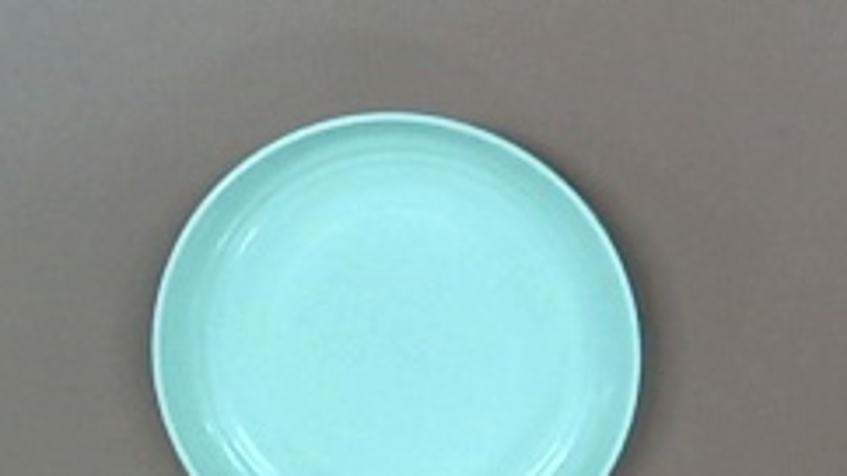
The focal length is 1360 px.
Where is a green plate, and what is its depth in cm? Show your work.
Pixel: (397, 351)
Edges: (152, 353), (642, 353)
Size in pixels = 642 − 152 = 490 px
True size ≈ 20.0 cm
Distance from the camera = focal length × true size ÷ size in pixels = 1360 × 20.0 ÷ 490 = 55.5 cm
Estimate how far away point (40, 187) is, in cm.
56.4
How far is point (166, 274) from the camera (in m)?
0.543
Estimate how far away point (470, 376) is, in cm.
57.0
